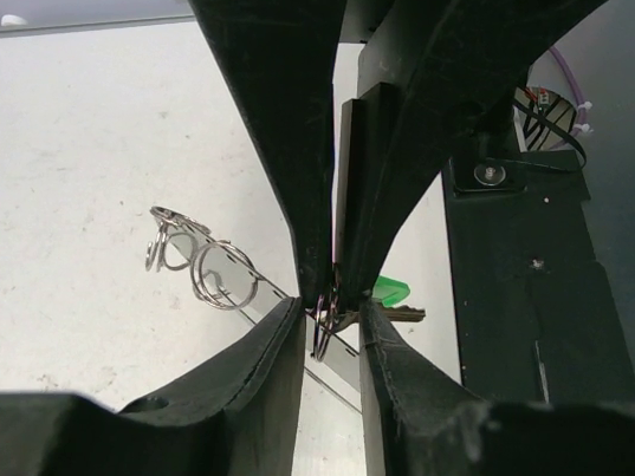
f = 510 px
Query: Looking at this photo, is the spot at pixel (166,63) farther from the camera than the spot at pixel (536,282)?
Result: yep
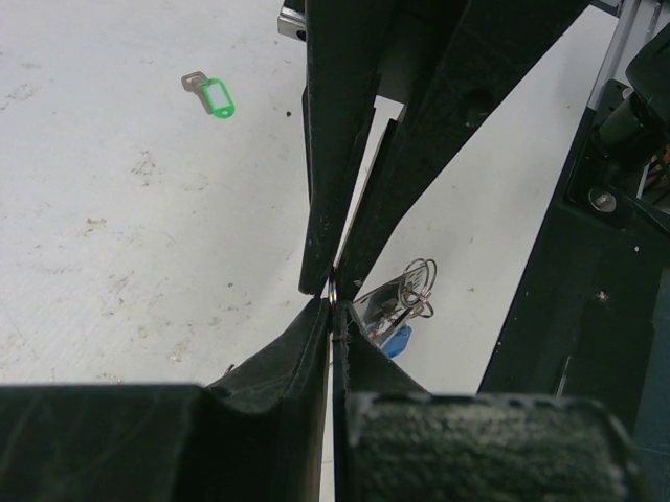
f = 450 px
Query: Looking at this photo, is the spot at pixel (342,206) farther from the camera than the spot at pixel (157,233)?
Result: nope
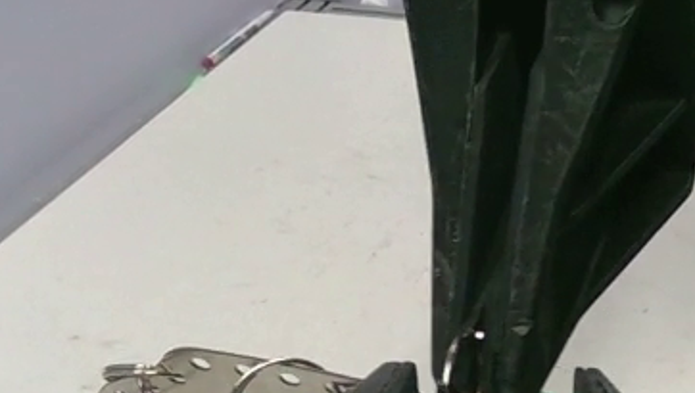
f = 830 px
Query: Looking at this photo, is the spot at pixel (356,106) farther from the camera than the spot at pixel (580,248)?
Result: yep
